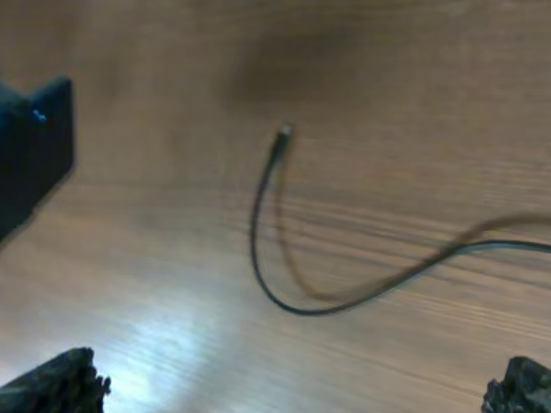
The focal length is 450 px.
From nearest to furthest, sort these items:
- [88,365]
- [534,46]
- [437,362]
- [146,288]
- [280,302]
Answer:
1. [88,365]
2. [534,46]
3. [437,362]
4. [280,302]
5. [146,288]

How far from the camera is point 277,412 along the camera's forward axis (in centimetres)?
35.7

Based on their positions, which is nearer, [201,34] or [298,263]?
[298,263]

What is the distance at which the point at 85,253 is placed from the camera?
498 mm

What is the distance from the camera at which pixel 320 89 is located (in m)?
0.337

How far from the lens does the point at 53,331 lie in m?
0.531

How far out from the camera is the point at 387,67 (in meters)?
0.308

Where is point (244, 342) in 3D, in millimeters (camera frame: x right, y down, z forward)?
(-25, 113, 375)

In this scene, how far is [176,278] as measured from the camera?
1.377 feet

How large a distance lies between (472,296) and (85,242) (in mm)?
396

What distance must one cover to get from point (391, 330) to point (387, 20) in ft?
0.701

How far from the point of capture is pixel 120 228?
1.526 ft

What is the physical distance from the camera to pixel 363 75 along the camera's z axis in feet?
1.041

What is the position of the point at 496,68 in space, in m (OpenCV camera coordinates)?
(0.135, -0.084, 0.269)

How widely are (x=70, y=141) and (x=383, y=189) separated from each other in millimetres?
224

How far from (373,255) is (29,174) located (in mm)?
225

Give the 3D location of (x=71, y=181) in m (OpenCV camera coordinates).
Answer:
(-0.225, -0.028, 0.514)

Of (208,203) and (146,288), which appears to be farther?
(146,288)

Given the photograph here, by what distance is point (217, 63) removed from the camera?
395 mm

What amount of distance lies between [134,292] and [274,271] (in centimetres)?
17.1

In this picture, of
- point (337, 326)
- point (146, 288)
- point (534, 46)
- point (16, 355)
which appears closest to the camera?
point (534, 46)

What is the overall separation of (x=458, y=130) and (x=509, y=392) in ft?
0.729

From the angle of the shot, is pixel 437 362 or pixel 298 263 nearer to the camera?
pixel 437 362
